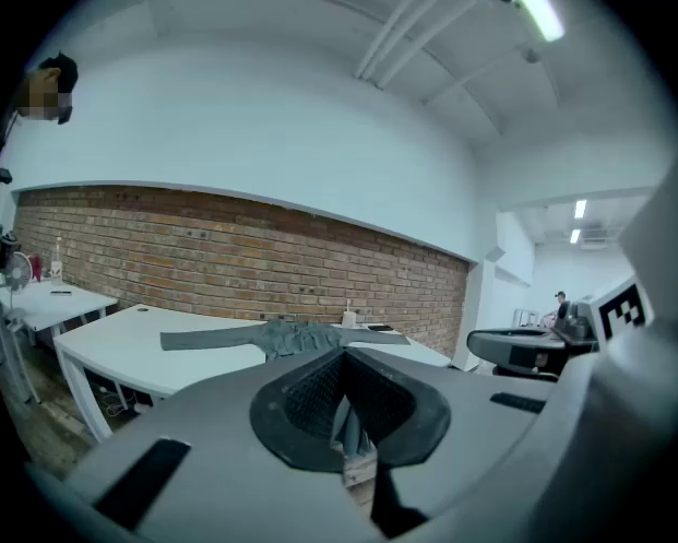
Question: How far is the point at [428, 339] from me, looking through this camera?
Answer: 145.9 centimetres.

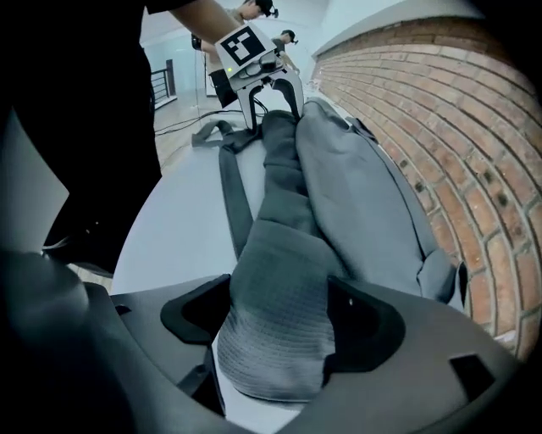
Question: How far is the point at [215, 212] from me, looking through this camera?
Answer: 14.2 centimetres.

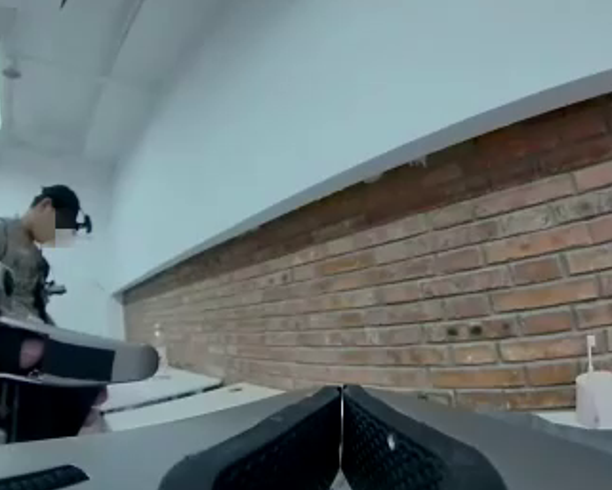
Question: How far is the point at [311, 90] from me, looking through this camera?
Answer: 87.2 centimetres.

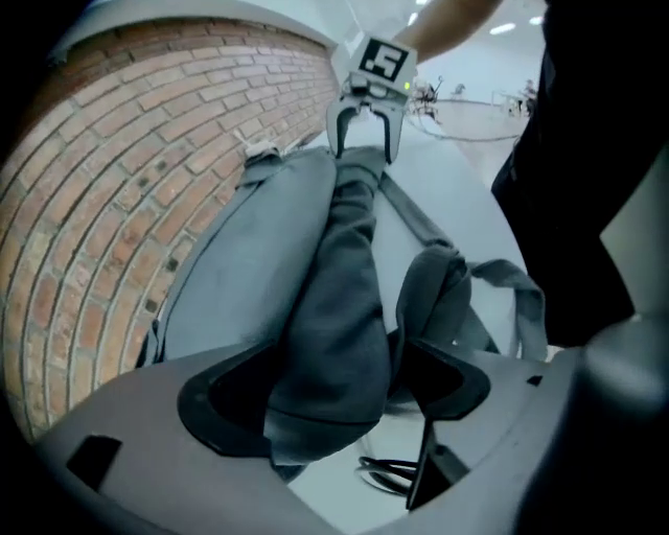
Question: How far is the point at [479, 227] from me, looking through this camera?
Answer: 14.6 centimetres.

